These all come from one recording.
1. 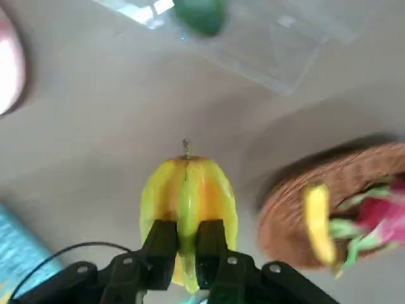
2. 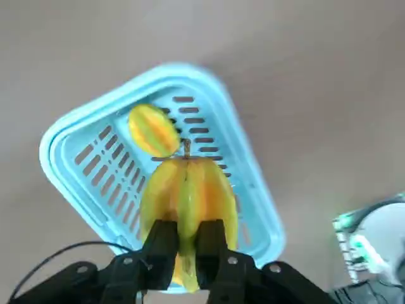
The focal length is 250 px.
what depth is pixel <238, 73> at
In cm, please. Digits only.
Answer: 41.7
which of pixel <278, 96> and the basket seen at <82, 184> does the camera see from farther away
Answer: pixel <278, 96>
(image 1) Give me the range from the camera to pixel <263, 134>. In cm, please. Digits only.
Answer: 40.7
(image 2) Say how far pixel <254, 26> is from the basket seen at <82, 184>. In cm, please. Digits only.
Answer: 34.5
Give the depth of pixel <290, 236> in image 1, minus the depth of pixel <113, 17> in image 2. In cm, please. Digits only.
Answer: 12.4
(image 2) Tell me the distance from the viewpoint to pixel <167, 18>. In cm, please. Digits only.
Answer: 37.5
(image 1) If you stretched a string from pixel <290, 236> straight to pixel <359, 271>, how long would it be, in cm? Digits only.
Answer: 25.8
